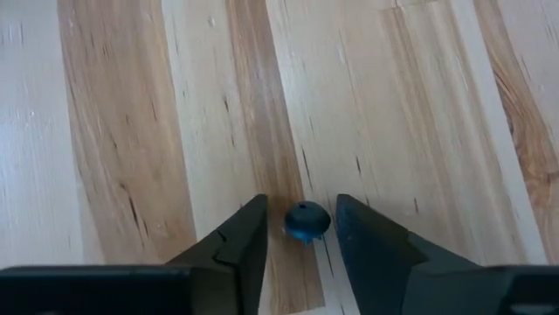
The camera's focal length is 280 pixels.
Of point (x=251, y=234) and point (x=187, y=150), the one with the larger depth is point (x=187, y=150).
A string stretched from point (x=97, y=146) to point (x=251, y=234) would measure 8.1 cm.
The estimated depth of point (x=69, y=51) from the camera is 11.6 cm.
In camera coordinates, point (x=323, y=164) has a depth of 11.3 cm.
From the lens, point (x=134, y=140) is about 11.3 cm away.
